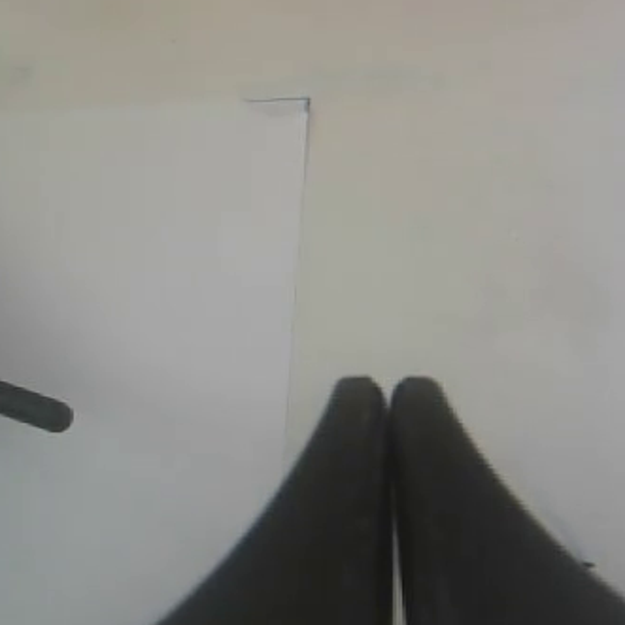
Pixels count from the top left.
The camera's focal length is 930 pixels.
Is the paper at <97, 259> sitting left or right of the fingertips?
Left.
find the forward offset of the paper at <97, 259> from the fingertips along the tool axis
10.3 inches.
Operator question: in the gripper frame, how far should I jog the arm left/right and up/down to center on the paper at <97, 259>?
4.5 inches left, then 3.4 inches down.
